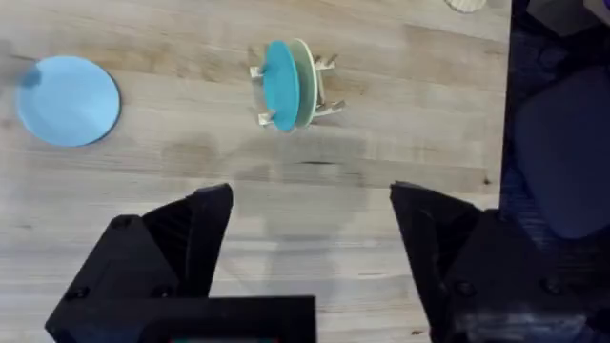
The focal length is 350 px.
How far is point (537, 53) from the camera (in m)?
1.768
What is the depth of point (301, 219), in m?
0.525
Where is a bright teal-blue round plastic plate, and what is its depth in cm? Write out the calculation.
Pixel: (69, 98)
Edge pixels: (68, 56), (68, 146)
Span in pixels = 146 - 56 = 90 px
Actual span ~ 11.4 cm
Depth = focal length * actual span / span in pixels = 350 * 11.4 / 90 = 44.3 cm
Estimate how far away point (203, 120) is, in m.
0.490
